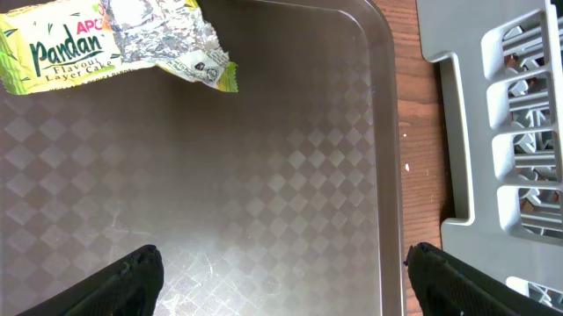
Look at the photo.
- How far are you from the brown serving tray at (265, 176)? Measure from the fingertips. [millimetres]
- Distance is 132 millimeters.
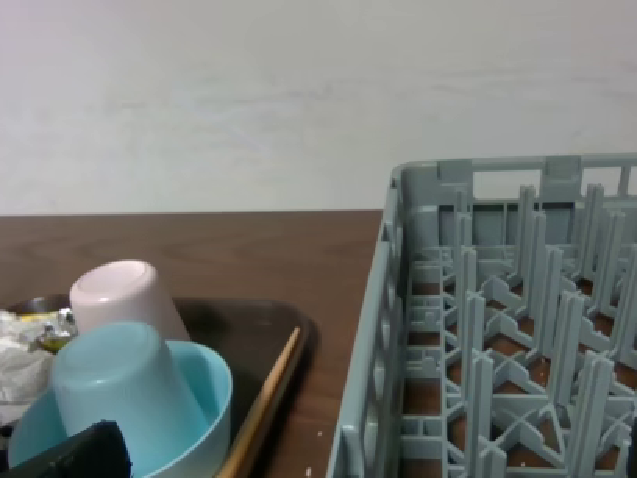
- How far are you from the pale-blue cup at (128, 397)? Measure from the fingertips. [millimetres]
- Distance is 192 millimeters.
